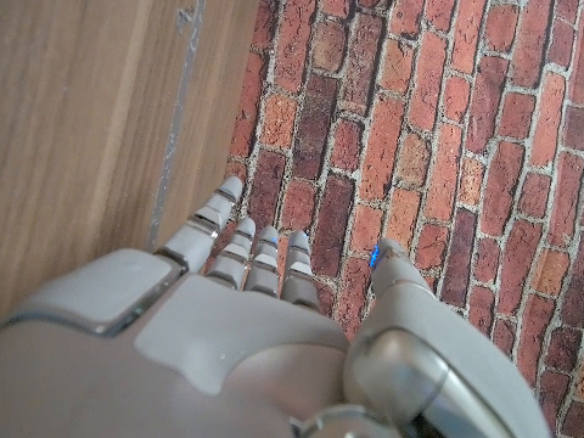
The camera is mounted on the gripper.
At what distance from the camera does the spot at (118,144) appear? ~0.154 metres.
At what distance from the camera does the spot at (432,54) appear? ~0.543 metres.
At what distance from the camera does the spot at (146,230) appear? ~0.209 metres.
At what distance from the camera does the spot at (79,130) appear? ~0.122 metres.
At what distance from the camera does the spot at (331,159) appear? ~0.522 metres.
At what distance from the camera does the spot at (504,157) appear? ~0.564 metres.
